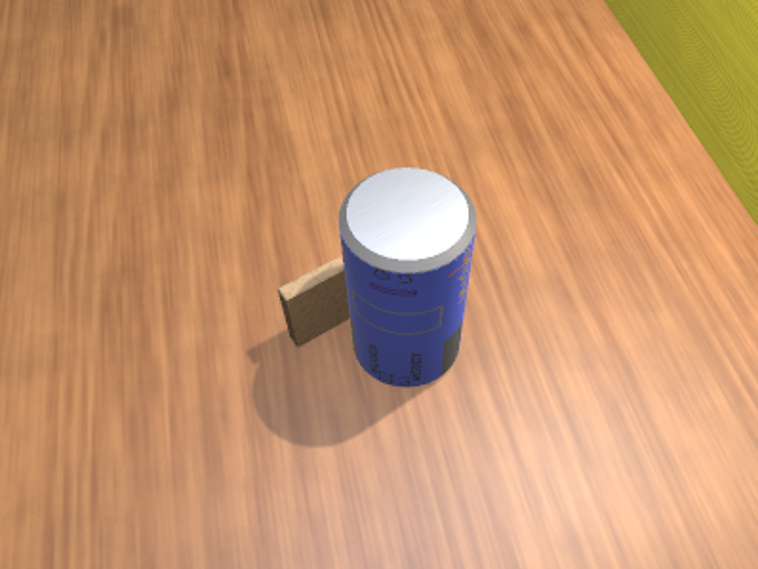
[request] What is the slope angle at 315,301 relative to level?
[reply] 90 deg
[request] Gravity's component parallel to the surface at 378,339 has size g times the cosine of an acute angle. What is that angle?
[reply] 0 deg
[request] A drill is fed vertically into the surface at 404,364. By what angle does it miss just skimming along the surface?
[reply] 0 deg
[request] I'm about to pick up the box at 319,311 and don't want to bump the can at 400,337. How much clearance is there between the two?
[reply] 0.2 inches
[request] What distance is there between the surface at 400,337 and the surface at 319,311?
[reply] 2.8 inches
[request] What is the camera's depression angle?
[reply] 54 deg
